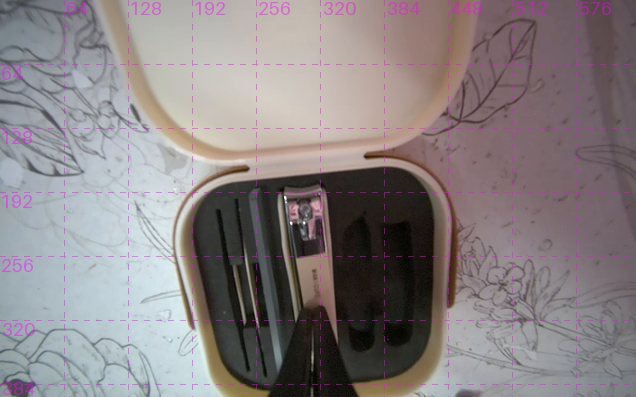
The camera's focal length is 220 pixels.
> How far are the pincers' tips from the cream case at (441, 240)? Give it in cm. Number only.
6.1
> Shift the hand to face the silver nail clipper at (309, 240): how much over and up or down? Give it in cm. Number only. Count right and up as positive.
(-0.2, 3.4)
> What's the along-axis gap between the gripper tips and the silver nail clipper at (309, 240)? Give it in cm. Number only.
0.7
